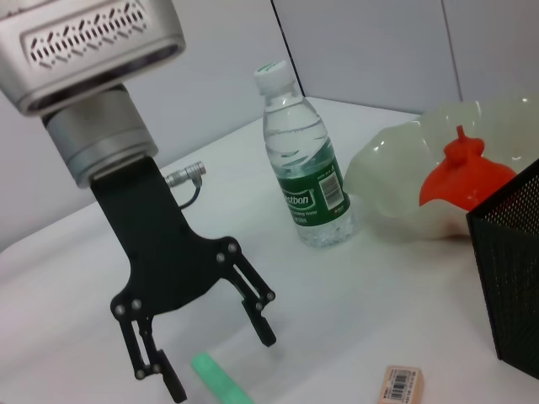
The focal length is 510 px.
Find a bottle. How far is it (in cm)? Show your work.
Pixel: (304, 164)
Edges: (270, 64), (332, 244)
Apparent size = sqrt((332 - 270)^2 + (244 - 64)^2) = 190 px
Real size: about 17.7 cm
Depth = focal length * real size / apparent size = 510 * 17.7 / 190 = 47.5 cm
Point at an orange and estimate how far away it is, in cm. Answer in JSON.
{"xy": [464, 172], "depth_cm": 41.2}
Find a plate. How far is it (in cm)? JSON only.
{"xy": [396, 169], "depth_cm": 53.1}
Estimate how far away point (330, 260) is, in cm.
47.4
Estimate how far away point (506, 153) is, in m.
0.507
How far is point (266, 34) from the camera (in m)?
0.902
